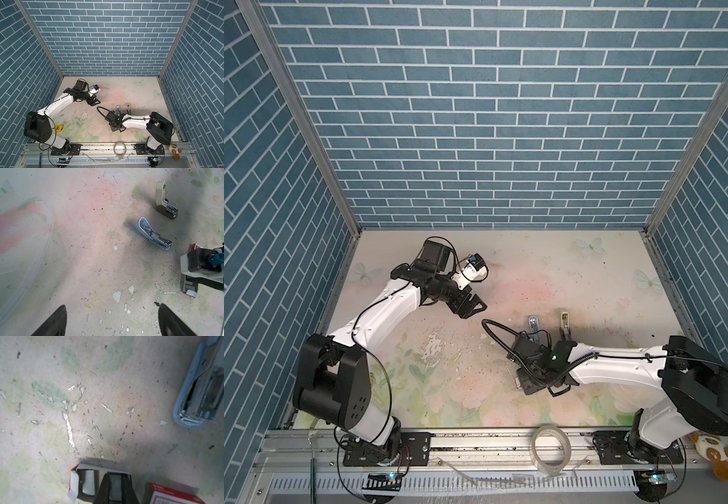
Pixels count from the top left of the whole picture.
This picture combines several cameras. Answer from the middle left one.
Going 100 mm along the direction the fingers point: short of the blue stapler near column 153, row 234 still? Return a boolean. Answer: True
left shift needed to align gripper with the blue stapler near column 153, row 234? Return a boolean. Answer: False
